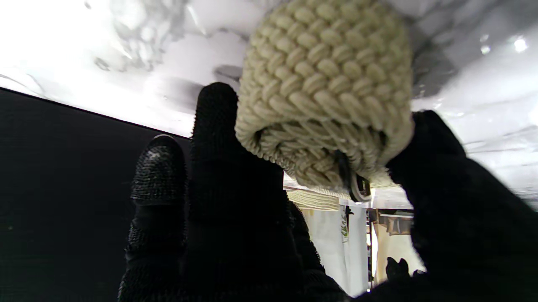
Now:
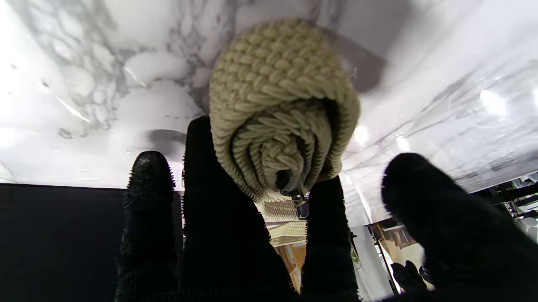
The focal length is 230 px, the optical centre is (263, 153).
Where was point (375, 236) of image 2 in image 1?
[369, 217]
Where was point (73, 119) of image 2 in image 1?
[113, 51]
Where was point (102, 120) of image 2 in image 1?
[145, 60]
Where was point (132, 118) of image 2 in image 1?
[179, 66]
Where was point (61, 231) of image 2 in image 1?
[87, 158]
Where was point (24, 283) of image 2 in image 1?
[46, 202]
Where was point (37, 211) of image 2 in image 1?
[64, 133]
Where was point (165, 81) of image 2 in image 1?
[231, 34]
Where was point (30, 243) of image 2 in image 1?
[56, 164]
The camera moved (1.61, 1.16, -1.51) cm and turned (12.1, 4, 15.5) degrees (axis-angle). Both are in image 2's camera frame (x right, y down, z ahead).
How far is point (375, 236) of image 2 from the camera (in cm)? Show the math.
Same point in image 1: (369, 217)
Lens distortion: small
Corrected for the turn = (369, 217) rotated by (-12.1, -4, -15.5) degrees = (377, 239)
Shift in y = 239 - 236 = 3 px, too small to triangulate
Depth by eye: about 209.9 cm
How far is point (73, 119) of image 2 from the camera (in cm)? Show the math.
Same point in image 1: (113, 51)
Lens distortion: small
Corrected for the turn = (113, 51) rotated by (-12.1, -4, -15.5) degrees = (82, 145)
Shift in y = 145 - 119 = 26 px
Pixels from centre = 145 - 153 = -8 px
Depth = (focal length * move down - pixels from centre * move ahead) / shift = (230 * 1.16 - (-8) * (-1.51)) / 26 = (266.8 - 12.08) / 26 = 254.72 / 26 = 9.8 cm
